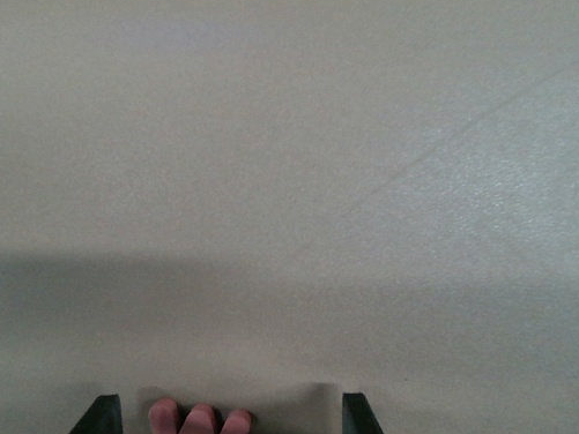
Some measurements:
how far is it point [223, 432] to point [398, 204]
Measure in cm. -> 10.4 cm
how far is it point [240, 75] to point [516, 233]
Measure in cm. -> 11.6 cm
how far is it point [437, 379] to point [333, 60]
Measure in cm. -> 12.3 cm
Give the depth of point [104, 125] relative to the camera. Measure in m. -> 0.169 m
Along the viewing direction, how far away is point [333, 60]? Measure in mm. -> 170 mm
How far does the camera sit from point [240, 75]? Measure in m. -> 0.169 m
